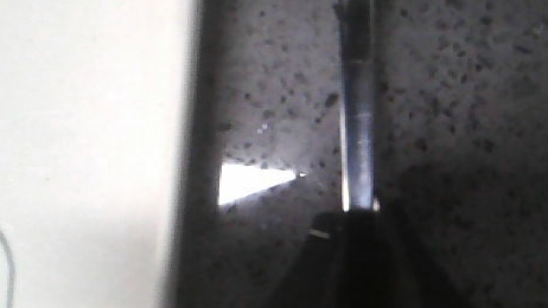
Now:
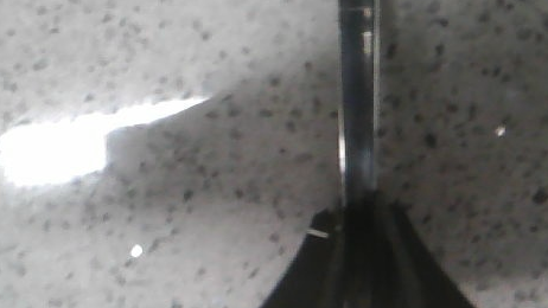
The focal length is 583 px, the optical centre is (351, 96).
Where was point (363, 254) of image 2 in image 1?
moved
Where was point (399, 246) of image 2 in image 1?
on the gripper
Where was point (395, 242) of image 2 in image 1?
on the gripper
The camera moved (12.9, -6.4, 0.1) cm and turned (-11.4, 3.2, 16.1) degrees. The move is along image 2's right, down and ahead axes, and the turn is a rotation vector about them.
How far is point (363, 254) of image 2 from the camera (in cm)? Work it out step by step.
In image 1: it moved, so can't triangulate
Estimated depth ~ 12.4 cm
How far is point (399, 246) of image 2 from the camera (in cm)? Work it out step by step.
In image 1: it moves with the camera, so can't triangulate
Estimated depth ~ 9.5 cm
